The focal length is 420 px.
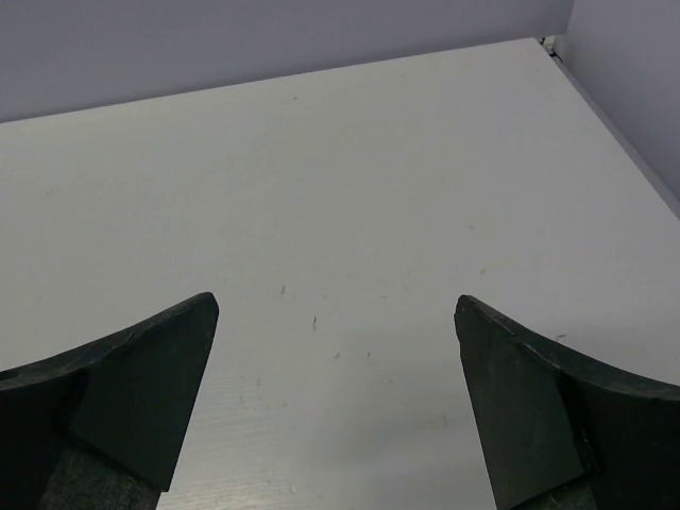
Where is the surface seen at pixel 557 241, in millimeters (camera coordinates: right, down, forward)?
(152, -8, 302)

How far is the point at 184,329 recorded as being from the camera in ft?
0.40

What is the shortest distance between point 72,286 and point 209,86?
0.857 feet

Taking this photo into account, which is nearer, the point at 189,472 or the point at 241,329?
the point at 189,472

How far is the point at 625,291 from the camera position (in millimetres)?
273

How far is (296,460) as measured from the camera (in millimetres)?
237

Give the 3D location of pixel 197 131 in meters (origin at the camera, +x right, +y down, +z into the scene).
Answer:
(-0.155, -0.124, 0.425)

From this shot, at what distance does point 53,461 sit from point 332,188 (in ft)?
1.00

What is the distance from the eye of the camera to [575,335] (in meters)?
0.26

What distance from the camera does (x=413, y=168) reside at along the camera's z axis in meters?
0.36

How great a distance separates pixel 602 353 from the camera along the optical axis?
0.25 meters

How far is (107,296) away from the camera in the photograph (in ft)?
1.03

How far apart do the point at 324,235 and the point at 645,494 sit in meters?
0.29

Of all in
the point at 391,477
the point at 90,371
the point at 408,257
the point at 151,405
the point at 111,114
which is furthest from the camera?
the point at 111,114

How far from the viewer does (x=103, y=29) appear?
0.41 m

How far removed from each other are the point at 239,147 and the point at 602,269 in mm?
324

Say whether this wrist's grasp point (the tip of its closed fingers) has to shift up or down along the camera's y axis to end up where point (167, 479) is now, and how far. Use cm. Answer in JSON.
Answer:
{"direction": "down", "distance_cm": 4.4}

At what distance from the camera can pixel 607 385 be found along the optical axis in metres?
0.07

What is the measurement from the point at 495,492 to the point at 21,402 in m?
0.11

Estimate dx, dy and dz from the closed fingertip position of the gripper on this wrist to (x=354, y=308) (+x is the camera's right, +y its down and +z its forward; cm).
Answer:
(0.9, 2.1, 14.5)

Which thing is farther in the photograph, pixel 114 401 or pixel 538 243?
pixel 538 243

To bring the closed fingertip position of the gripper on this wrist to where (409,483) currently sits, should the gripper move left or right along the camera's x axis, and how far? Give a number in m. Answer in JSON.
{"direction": "right", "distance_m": 0.038}

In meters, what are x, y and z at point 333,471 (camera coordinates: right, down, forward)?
(-0.009, 0.122, 0.232)

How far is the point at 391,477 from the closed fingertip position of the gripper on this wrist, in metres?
0.13

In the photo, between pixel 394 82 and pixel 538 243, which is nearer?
pixel 538 243

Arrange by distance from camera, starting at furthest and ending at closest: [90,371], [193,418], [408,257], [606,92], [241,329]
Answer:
1. [606,92]
2. [408,257]
3. [241,329]
4. [193,418]
5. [90,371]

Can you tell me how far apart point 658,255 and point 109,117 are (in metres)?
0.53
